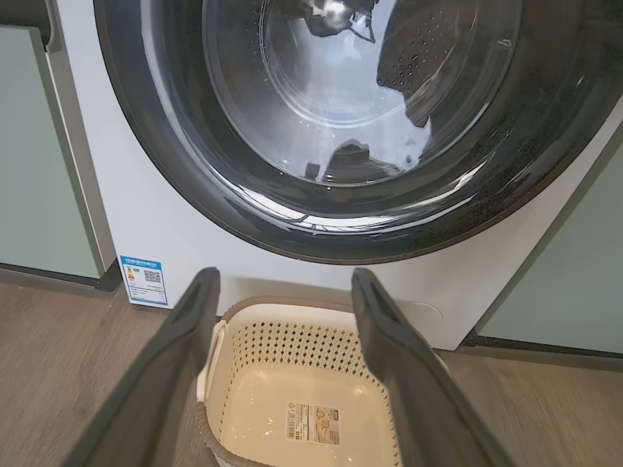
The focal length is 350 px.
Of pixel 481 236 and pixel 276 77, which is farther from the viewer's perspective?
pixel 481 236

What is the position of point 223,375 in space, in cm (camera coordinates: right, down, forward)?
(-12.1, 19.5, 47.4)

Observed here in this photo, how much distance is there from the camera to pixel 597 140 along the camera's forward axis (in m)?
0.381

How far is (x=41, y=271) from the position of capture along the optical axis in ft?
1.897

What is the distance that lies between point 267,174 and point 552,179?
0.299m

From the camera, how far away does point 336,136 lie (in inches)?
15.96

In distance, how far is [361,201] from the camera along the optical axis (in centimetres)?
41.6

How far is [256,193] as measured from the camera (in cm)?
41.2

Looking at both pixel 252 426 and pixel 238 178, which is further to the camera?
pixel 252 426

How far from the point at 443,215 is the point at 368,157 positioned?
0.106 meters

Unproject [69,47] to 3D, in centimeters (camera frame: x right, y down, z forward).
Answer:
(-25.0, -19.3, 33.7)

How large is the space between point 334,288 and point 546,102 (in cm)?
34.8

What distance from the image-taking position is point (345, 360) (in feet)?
1.861

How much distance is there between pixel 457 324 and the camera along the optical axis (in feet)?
1.927

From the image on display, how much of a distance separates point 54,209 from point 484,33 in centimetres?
56.5

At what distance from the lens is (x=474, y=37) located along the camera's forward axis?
0.328 metres

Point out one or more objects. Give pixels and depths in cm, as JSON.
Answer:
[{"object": "barcode label", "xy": [315, 423], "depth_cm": 51.5}, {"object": "blue-edged sticker", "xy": [145, 281], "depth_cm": 55.9}, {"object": "washing machine door", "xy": [360, 123], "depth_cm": 39.7}, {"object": "basket", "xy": [289, 343], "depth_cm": 55.5}]
